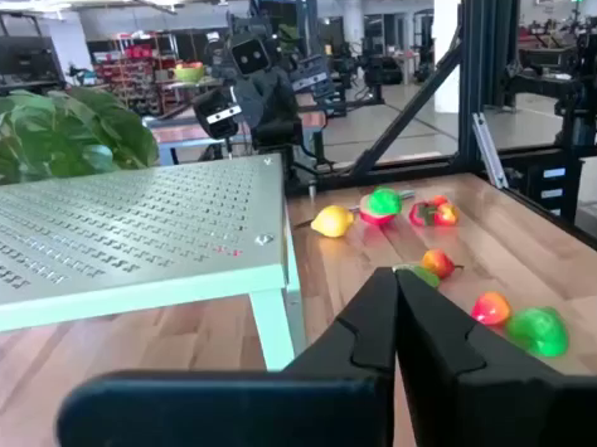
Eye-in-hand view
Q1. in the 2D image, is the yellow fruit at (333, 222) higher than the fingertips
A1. Yes.

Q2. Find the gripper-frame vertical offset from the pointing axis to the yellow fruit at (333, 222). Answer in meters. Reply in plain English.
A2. In the tool frame, the vertical correction needed to align with the yellow fruit at (333, 222) is 0.117 m down.

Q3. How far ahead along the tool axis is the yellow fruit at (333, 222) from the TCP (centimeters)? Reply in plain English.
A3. The gripper's remaining advance to be level with the yellow fruit at (333, 222) is 38.5 cm.

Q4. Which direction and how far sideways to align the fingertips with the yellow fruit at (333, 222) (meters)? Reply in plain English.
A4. For the fingers to line up with the yellow fruit at (333, 222), the hand should shift 0.041 m left.

